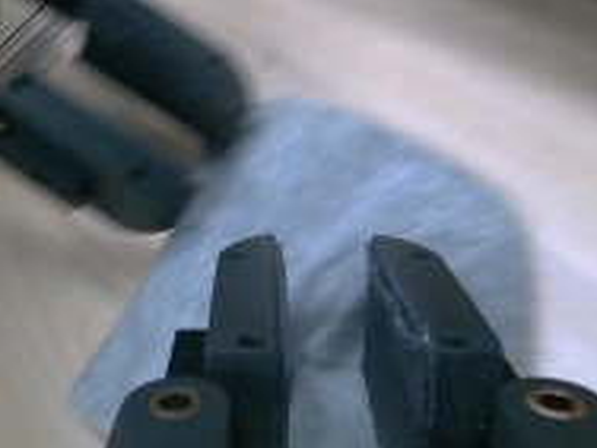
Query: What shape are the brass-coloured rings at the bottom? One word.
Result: Round
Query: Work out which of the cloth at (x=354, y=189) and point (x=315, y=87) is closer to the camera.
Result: The cloth at (x=354, y=189).
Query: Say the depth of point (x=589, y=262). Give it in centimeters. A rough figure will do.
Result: 13 cm.
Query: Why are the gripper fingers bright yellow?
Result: They aren't yellow; they're dark, nearly black.
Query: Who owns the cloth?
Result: Can't tell from the photo.
